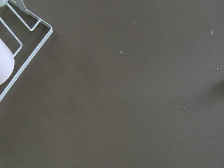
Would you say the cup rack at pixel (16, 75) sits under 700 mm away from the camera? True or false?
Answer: true
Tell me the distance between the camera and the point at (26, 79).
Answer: The camera's distance to the point at (26, 79) comes out to 415 mm.
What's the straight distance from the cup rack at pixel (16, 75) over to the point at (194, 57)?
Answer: The distance of the cup rack at pixel (16, 75) from the point at (194, 57) is about 318 mm.
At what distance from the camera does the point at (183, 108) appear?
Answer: The distance from the camera to the point at (183, 108) is 436 mm.
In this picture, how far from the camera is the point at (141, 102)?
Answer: The distance between the lens and the point at (141, 102) is 430 mm.
